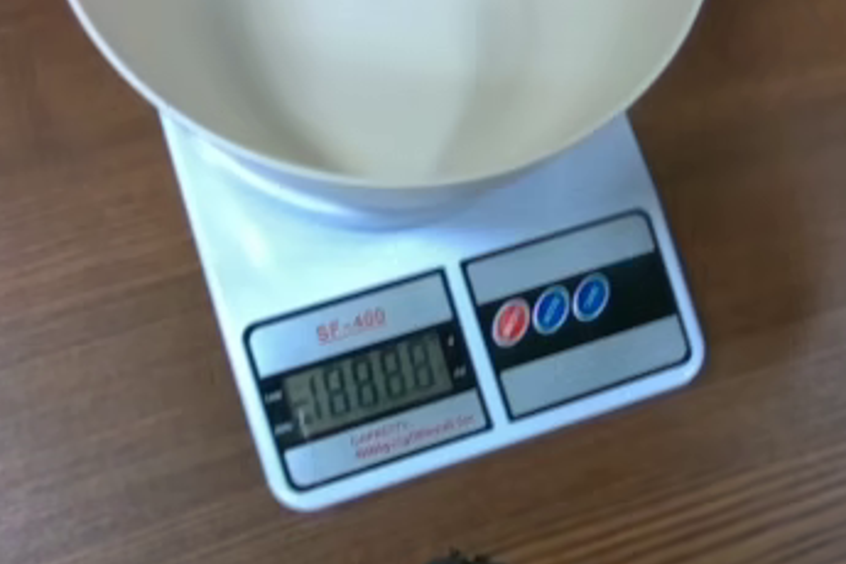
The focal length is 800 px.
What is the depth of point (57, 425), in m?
0.261
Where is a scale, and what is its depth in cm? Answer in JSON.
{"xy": [440, 337], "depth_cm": 25.9}
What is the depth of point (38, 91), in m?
0.280
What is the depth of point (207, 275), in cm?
25.4
